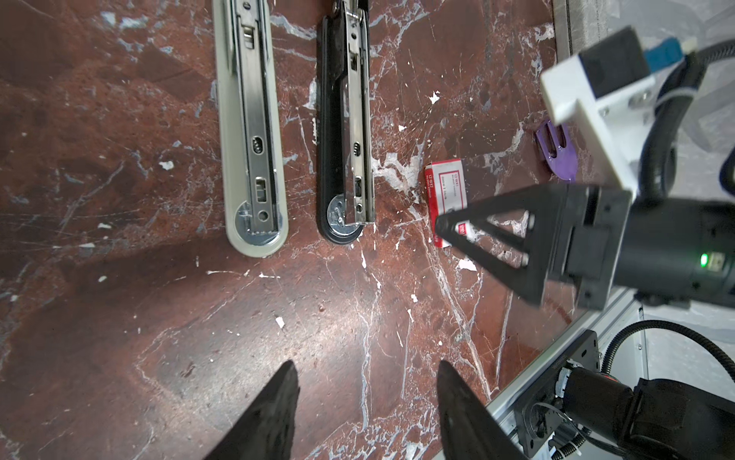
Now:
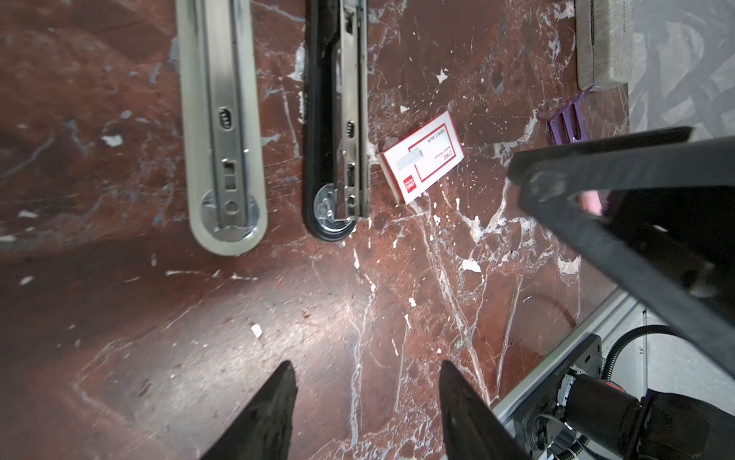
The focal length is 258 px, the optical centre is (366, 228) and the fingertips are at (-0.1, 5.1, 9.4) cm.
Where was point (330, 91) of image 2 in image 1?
[339, 117]
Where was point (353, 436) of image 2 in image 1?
[364, 419]
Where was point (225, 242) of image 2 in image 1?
[254, 246]
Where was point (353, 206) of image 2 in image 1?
[360, 213]
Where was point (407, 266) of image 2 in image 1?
[408, 266]
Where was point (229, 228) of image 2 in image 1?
[258, 234]
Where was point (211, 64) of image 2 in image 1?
[246, 101]
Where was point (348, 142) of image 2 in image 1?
[355, 160]
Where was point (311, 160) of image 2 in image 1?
[323, 175]
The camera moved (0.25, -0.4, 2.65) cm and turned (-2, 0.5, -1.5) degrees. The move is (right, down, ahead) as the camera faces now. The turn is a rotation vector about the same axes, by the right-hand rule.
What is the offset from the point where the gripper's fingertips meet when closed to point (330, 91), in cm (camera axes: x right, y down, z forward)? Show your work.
Same point in image 1: (339, 117)
Lens distortion: small, but non-square pixels can throw off triangulation
Depth by eye ≈ 15.7 cm
Right of the camera ≈ -2.2 cm
Down from the camera ≈ -7.8 cm
From the fingertips = (right, down, depth) - fingertips = (-2.2, -7.8, 15.7) - (-0.1, 5.1, 9.4) = (-2.1, -12.9, 6.3) cm
Between the fingers? no
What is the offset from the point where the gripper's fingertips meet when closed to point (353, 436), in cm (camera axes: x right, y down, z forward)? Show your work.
Same point in image 1: (364, 419)
Lens distortion: small
Corrected for the turn = (364, 419) rotated by (2, -0.5, 1.5) degrees = (357, 405)
Parallax in y = 405 - 436 = -31 px
Pixels from centre = 405 - 228 = 177 px
Depth = (focal length · move down - pixels from centre · move ahead) / parallax = (258 · (-0.4) - 177 · 2.65) / (-31) = (-103.2 - 469.05) / (-31) = -572.25 / (-31) = 18.5 cm
Right of the camera ≈ -0.9 cm
Down from the camera ≈ 13.9 cm
From the fingertips = (right, down, depth) - fingertips = (-0.9, 13.9, 18.5) - (-0.1, 5.1, 9.4) = (-0.8, 8.8, 9.1) cm
Between the fingers? no
